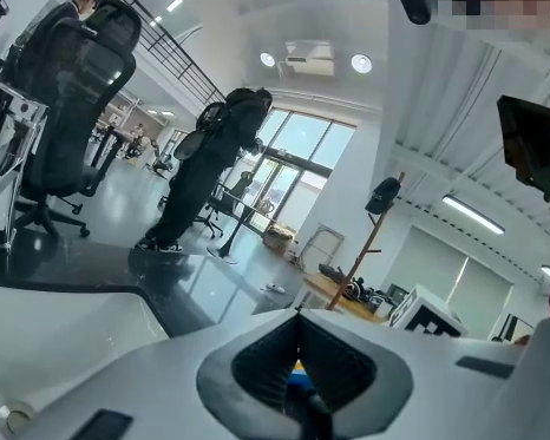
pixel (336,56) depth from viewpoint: 11.2 feet
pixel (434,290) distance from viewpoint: 9.7 feet
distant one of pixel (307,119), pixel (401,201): pixel (307,119)
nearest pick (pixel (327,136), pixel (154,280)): pixel (154,280)
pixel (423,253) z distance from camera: 10.6 feet
